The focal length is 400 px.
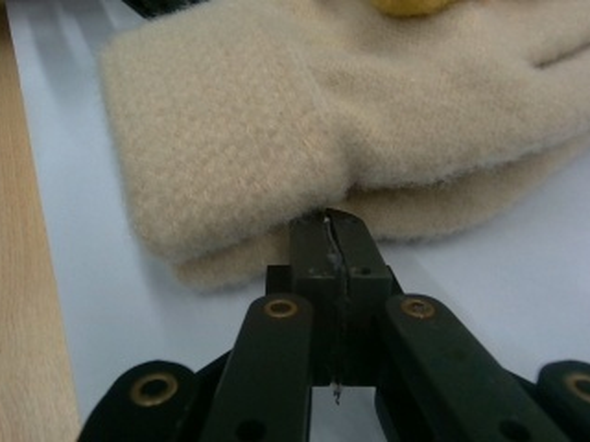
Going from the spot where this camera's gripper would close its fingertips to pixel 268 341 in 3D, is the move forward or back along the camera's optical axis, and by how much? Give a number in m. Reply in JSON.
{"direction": "back", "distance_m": 0.048}

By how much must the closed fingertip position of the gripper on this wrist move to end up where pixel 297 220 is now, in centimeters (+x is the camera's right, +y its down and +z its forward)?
(-0.6, -0.9, -1.1)

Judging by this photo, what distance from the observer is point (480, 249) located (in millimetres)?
127

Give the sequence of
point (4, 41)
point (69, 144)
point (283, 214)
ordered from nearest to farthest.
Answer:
point (283, 214) < point (69, 144) < point (4, 41)

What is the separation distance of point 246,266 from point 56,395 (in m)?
0.070

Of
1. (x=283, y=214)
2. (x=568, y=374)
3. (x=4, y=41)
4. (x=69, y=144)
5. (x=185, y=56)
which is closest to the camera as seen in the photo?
(x=568, y=374)

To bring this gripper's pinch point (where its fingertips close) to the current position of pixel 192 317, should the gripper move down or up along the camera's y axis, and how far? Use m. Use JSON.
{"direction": "down", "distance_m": 0.021}

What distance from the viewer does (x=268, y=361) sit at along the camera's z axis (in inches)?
2.38

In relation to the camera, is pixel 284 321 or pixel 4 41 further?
pixel 4 41

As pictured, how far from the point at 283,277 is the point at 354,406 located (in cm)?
3.2

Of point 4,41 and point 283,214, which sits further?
point 4,41

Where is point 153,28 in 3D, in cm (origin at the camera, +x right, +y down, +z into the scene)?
(-4.7, -6.5, 13.3)

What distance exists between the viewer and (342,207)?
0.401 feet

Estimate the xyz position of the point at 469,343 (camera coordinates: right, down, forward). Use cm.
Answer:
(2.8, 2.0, 6.4)

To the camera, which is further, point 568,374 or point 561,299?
point 561,299

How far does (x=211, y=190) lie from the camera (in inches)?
4.18

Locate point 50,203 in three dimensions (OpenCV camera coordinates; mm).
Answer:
(-91, -7, 147)

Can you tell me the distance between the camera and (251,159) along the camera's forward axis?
0.108 meters

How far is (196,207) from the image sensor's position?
0.106 meters

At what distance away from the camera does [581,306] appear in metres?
0.116

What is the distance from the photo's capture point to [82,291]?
128 mm

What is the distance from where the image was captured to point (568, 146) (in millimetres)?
136

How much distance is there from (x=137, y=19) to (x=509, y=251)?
194mm

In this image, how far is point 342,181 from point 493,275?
0.055 metres

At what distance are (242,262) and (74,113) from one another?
0.117 m

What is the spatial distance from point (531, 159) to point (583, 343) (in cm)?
5.9

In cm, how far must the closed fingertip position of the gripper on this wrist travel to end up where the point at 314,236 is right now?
2.0
